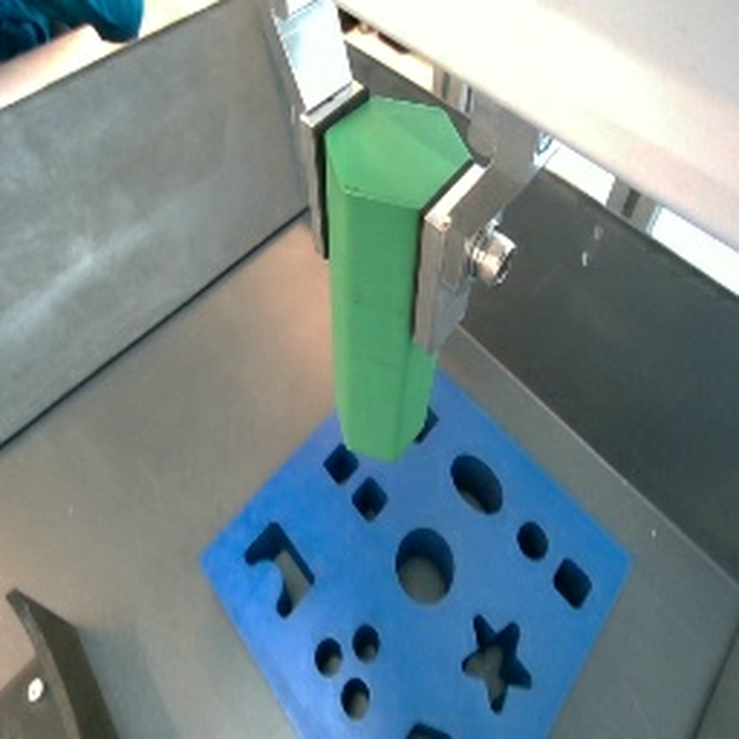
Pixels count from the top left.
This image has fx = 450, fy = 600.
How far away from the viewer does the spot at pixel 330,489 sit? I need it in inches.
14.1 inches.
If I'm looking through this camera, how far away is the spot at pixel 682,119? I need it in inches.
2.2 inches.
What's the range from the camera to the spot at pixel 619,645? I need it in inches.
13.7 inches.
What's the camera depth reading for the spot at pixel 622,405? I need it in inches.
15.1 inches.
Work out how far the spot at pixel 601,370 is from the camera's viewpoint. I need it in inches.
15.2 inches.
Report the depth value at the spot at pixel 183,463. I need it in inches.
16.8 inches.
